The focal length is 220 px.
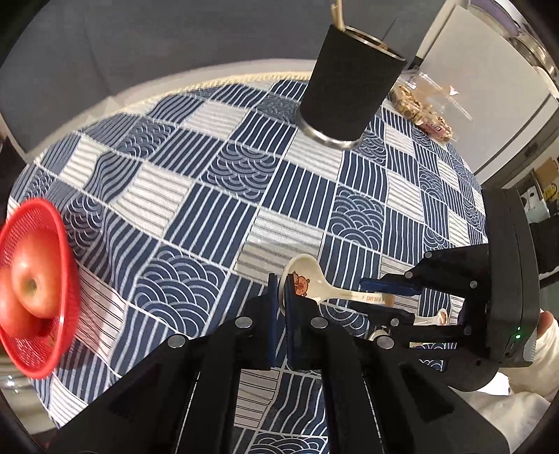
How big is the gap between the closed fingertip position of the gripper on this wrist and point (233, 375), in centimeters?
8.0

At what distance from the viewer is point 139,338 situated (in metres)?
0.143

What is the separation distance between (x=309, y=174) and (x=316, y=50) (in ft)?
1.298

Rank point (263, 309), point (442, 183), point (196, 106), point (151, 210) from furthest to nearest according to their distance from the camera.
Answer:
point (442, 183)
point (196, 106)
point (151, 210)
point (263, 309)

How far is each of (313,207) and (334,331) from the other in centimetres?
17.9

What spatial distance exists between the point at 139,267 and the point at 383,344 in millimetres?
200

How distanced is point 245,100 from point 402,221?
29.9cm

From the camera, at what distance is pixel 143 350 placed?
0.459 ft

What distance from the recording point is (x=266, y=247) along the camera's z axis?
20.8 centimetres

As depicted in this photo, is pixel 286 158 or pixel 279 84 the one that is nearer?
pixel 286 158

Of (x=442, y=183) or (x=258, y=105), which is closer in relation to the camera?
(x=258, y=105)

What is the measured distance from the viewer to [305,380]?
16.1 cm

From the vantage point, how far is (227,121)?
0.271 m

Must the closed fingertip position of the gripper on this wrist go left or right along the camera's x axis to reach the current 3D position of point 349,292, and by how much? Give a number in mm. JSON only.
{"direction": "right", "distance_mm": 57}

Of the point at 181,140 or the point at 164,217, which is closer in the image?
the point at 164,217

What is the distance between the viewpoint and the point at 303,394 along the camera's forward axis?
0.506ft

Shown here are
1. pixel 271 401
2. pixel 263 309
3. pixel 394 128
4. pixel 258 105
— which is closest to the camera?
pixel 263 309

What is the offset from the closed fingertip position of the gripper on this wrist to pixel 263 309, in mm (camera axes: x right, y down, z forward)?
(-6, 1, -42)

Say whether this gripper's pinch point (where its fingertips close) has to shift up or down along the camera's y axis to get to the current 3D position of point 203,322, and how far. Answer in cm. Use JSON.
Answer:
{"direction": "down", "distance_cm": 4.8}

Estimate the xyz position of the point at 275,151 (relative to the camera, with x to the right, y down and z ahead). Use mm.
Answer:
(-5, -95, 260)

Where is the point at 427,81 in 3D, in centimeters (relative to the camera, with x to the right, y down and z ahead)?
(32.5, -31.9, 30.5)

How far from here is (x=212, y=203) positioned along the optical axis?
0.700 ft

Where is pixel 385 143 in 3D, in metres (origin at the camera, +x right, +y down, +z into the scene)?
(0.190, -0.149, 0.332)

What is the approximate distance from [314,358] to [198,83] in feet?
1.368

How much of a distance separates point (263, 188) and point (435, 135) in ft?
1.553

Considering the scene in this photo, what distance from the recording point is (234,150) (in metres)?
0.250

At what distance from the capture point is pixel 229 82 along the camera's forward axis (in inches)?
12.42
